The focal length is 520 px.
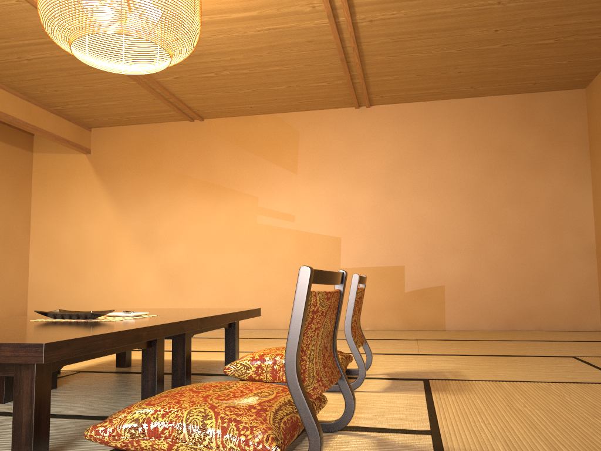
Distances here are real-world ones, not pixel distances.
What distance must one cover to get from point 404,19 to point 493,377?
2.70m

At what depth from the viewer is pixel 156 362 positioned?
212 cm

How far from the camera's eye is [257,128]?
6.13 meters

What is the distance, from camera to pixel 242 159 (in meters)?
6.13

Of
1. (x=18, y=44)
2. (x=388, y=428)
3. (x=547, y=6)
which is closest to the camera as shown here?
(x=388, y=428)

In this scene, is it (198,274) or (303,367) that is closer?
(303,367)

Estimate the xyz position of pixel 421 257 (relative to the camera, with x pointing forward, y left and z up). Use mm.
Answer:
(5616, -1302, -233)

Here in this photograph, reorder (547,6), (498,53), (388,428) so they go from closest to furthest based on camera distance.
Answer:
(388,428), (547,6), (498,53)

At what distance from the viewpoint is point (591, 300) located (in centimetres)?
524

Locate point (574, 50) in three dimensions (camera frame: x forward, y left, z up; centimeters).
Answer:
(454, -239, 161)

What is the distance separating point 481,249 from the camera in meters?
5.50

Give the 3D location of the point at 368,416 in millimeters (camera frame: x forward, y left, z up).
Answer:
(1959, -257, -680)

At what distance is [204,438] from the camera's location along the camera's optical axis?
1.38 m

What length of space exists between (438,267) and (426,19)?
2.61 metres

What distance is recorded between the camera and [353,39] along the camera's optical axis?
4.23 m

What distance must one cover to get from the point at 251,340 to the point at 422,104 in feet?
10.4

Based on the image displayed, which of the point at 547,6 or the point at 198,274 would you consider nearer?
the point at 547,6

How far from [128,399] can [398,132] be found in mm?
4367

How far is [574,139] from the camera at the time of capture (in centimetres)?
541

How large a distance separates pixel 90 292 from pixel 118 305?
0.42 m

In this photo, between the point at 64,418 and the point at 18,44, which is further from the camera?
the point at 18,44

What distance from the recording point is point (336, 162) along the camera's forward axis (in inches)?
232

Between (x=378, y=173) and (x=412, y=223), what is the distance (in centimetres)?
67
